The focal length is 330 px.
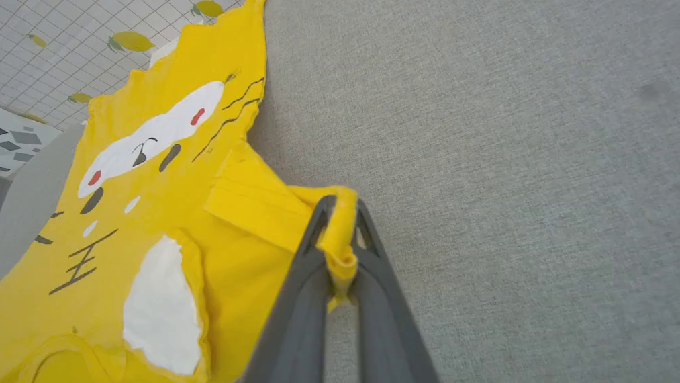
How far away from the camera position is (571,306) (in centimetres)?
16.1

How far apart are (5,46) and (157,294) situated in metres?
1.19

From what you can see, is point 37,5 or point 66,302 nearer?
point 66,302

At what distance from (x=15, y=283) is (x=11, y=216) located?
329 mm

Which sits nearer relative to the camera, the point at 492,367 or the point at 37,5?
the point at 492,367

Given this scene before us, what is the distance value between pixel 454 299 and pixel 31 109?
4.899 feet

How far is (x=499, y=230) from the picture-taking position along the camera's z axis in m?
0.18

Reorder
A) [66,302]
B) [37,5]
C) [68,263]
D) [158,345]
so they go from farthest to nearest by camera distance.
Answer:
[37,5], [68,263], [66,302], [158,345]

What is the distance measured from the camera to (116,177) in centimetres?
33.7

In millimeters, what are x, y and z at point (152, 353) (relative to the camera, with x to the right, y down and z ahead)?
(-88, 76, 154)

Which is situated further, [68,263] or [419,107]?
[68,263]

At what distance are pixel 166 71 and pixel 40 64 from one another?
0.91m

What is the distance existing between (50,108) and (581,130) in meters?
1.49

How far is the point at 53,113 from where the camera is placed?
111.3cm

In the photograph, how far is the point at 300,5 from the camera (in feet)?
1.07

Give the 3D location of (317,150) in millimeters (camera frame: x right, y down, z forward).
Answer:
(-16, -30, 243)

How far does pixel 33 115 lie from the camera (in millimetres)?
1102

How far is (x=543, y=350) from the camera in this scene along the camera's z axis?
0.526 feet

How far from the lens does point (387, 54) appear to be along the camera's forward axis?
247 millimetres

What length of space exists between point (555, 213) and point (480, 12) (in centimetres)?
14.6

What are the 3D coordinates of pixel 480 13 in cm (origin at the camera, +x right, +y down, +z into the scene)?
(9.8, -12.3, 22.5)

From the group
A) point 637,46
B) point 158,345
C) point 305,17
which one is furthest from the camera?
point 305,17

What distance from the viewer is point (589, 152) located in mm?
174
